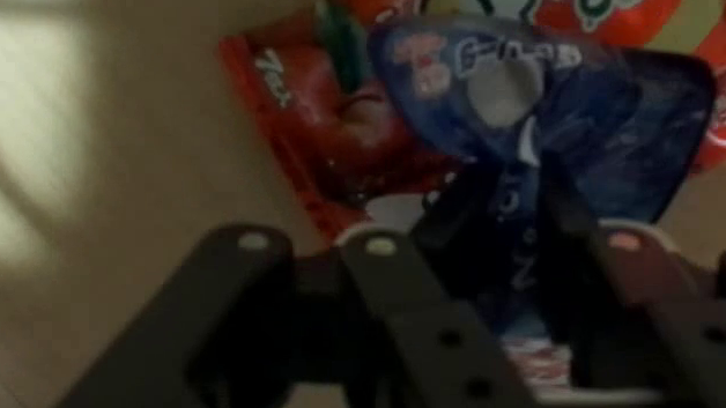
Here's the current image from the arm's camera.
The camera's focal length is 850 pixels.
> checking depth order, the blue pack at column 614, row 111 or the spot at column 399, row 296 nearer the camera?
The spot at column 399, row 296.
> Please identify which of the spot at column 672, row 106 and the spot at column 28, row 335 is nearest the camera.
The spot at column 672, row 106.
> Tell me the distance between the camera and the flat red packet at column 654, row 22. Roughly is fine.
0.23 meters.
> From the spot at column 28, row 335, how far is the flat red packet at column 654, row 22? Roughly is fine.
0.19 meters.
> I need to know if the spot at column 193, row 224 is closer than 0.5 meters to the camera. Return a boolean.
True
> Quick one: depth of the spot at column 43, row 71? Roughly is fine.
0.21 meters.
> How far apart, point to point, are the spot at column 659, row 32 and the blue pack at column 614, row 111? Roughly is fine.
0.07 meters.
